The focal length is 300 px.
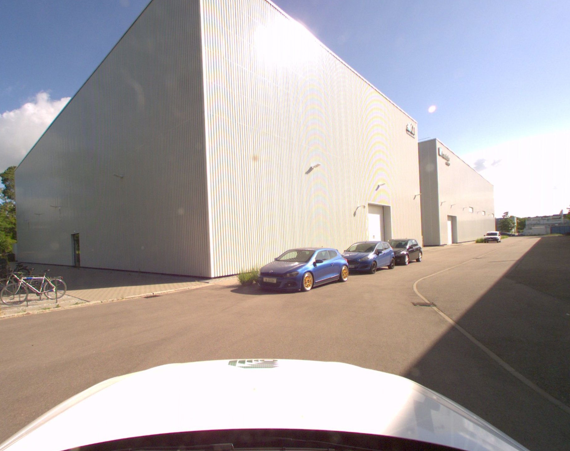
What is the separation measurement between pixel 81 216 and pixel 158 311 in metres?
21.5

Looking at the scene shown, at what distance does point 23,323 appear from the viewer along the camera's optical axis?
19.2ft

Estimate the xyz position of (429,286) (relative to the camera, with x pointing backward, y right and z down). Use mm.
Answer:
(-10370, 4571, 1971)

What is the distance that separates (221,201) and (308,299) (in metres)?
6.88

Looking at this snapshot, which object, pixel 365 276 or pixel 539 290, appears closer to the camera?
pixel 539 290

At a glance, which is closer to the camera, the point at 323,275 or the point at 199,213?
the point at 323,275

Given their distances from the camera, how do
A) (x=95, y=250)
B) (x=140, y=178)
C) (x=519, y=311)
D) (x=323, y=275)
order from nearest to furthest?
(x=519, y=311) < (x=323, y=275) < (x=140, y=178) < (x=95, y=250)

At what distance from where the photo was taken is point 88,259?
22245mm

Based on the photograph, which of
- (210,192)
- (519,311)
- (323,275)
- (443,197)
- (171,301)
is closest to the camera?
(519,311)

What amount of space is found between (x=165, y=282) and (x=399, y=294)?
8.98m

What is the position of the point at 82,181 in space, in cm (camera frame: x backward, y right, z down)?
(-2282, -1625, -348)

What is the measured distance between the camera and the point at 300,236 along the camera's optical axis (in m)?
18.2

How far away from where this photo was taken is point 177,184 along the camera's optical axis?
1434cm

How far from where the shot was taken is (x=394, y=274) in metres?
14.1

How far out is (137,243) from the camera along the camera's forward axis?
55.9ft

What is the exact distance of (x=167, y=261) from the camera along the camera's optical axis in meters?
15.0

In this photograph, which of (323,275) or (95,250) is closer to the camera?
(323,275)

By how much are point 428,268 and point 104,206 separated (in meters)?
20.0

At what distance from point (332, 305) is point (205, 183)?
802 cm

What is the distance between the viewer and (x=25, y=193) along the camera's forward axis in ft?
123

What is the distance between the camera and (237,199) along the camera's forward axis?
1435 centimetres

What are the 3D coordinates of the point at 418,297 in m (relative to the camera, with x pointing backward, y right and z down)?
(-8.85, 3.63, 1.98)

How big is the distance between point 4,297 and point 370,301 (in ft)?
40.8
